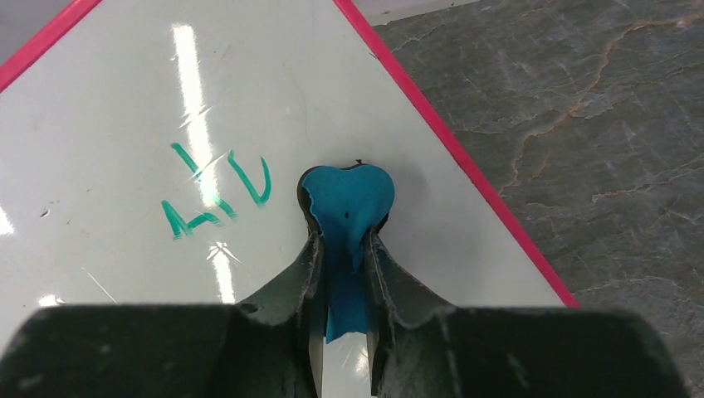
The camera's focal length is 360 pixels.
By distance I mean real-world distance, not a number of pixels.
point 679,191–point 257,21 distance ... 26.6 centimetres
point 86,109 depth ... 16.1 centimetres
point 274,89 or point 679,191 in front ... Point 274,89
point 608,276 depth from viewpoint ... 22.2 centimetres
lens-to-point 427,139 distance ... 15.4 centimetres
